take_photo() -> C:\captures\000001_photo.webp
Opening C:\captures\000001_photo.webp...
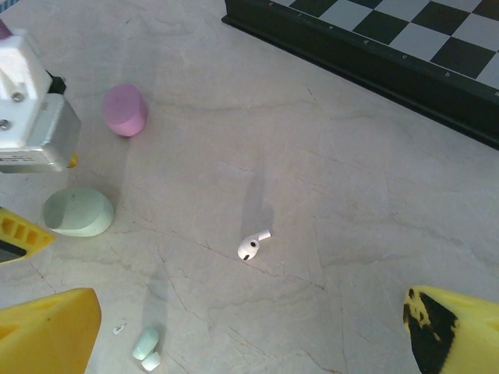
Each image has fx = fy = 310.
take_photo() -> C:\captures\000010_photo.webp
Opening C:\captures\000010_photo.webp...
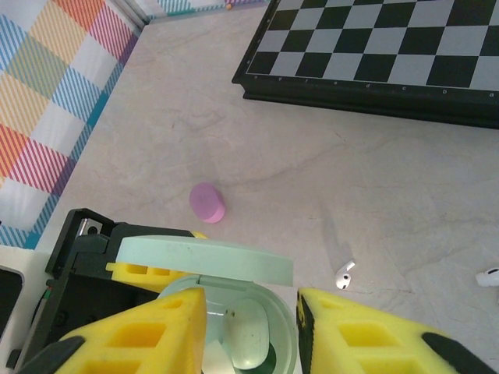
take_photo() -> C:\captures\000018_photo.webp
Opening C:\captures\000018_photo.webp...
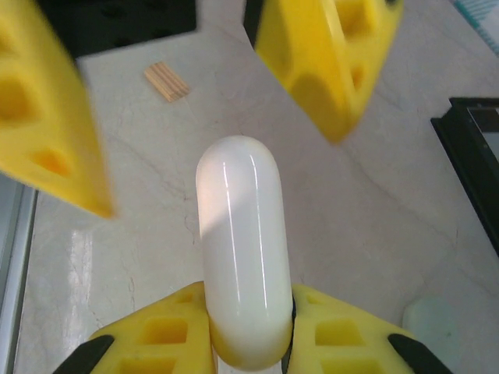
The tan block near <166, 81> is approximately 3.4 cm in width.
